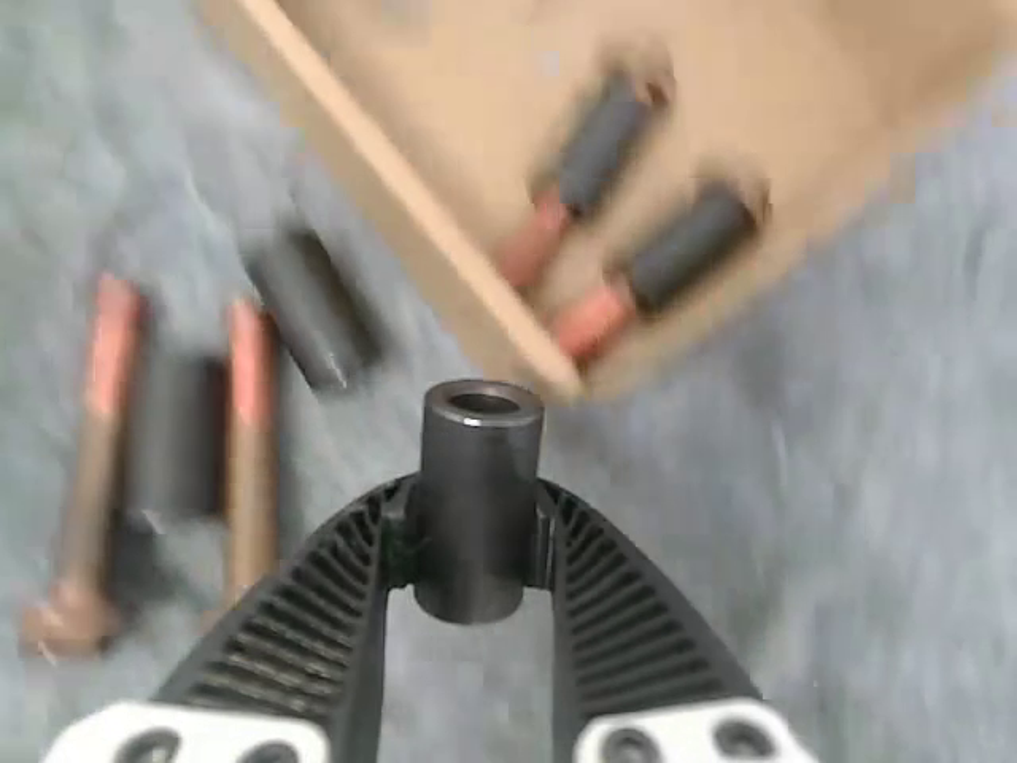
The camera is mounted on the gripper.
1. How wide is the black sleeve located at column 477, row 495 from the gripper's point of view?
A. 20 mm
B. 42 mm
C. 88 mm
A.
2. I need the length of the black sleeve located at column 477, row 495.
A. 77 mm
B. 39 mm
B.
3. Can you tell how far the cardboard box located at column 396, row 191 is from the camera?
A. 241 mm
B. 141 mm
B.
